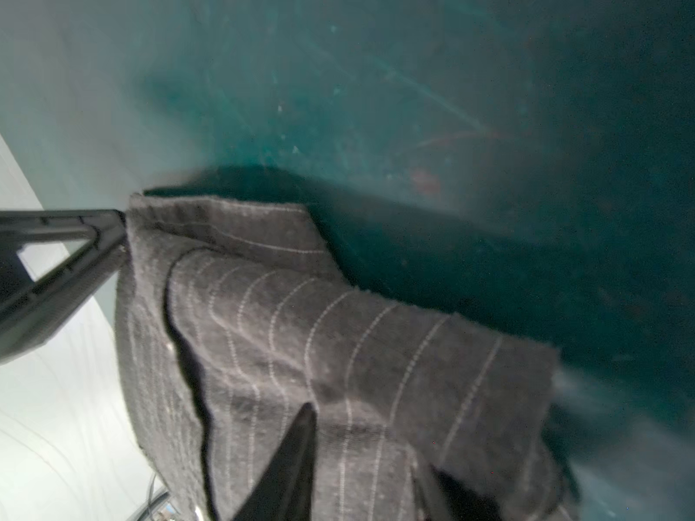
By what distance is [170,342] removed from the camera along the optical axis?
13.0 centimetres

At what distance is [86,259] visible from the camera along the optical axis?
0.169m

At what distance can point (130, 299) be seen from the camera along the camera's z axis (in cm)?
16.8

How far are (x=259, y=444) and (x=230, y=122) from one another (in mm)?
116

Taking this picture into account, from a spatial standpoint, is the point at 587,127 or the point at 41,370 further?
the point at 41,370

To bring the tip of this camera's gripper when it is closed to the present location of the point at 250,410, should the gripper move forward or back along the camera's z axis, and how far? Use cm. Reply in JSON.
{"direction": "forward", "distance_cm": 2.5}

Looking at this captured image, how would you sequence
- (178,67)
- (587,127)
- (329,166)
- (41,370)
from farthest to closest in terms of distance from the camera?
(41,370), (178,67), (329,166), (587,127)

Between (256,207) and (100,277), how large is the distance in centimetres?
14.1

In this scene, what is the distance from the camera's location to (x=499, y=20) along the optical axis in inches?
1.86

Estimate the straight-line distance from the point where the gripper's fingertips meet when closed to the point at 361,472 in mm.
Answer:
18

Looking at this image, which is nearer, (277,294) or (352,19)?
(352,19)

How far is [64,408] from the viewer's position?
1.872ft

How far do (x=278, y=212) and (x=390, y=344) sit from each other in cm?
5.3

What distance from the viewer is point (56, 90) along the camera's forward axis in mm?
187

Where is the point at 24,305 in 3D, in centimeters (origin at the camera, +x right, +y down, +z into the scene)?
(-16.5, 2.1, 15.3)

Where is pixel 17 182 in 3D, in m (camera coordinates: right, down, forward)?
(-0.454, -0.101, 0.408)

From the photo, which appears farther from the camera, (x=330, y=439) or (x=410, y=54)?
(x=330, y=439)

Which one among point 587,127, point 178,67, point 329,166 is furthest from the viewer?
point 178,67

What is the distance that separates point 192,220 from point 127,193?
0.099 metres

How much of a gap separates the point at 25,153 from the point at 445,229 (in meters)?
0.480

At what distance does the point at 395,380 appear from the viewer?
69 mm

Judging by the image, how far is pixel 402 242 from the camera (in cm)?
7.6

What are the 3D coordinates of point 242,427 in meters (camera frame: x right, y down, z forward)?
(-0.043, 0.064, 0.123)

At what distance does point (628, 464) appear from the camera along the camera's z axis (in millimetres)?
64

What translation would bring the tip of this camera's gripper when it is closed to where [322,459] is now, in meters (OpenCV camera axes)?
(-0.009, 0.016, 0.006)

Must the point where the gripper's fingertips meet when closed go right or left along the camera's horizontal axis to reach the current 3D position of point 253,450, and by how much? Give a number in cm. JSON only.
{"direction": "left", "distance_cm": 3.9}
